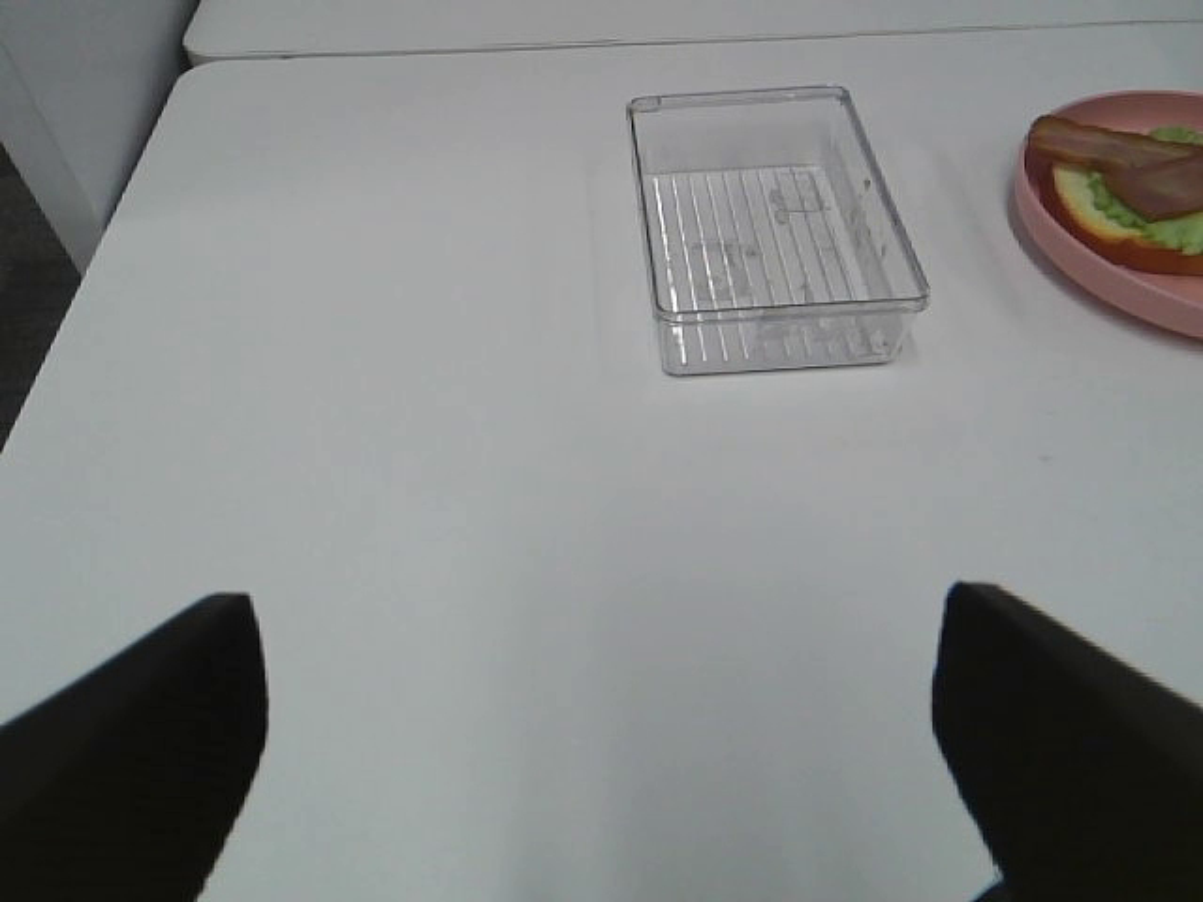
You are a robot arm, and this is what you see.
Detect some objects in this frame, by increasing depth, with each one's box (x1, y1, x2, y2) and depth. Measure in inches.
- pink plate: [1013, 90, 1203, 338], 18.5 in
- sandwich with bacon: [1028, 117, 1203, 276], 20.4 in

